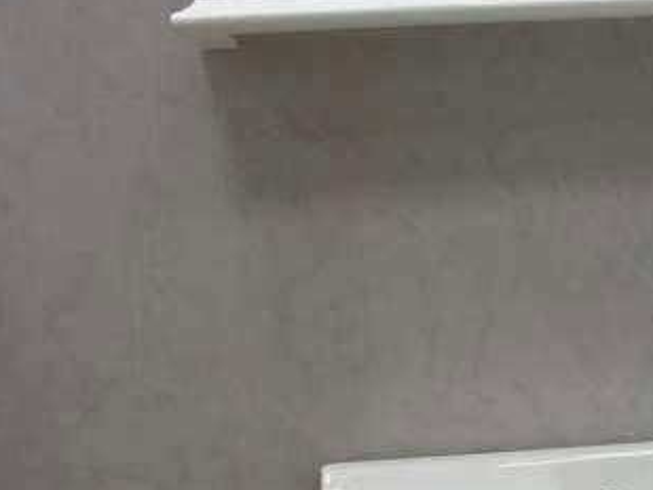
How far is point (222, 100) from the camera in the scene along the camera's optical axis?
69.2 centimetres

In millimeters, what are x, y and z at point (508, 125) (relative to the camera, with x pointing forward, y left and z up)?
(693, -151, 98)

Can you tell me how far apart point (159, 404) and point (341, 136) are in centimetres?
28.0

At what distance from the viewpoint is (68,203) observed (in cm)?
70.4

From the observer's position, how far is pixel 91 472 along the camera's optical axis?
2.412 feet

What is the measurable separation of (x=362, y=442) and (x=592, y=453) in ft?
0.674

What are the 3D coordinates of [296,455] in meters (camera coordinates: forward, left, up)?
(0.732, 0.026, -0.189)

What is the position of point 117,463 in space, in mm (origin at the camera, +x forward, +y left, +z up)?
(734, 186, -195)

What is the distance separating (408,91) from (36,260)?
0.341 metres

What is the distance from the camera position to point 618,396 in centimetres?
72.4

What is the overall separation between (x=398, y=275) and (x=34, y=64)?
34.1cm

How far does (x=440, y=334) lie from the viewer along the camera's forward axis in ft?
2.351

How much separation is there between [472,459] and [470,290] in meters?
0.152

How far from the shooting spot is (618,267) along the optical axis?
2.325 feet

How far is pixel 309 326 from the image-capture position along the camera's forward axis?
2.350 feet

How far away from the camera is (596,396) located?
0.724 m

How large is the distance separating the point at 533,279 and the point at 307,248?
7.73 inches

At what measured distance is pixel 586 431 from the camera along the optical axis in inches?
28.68
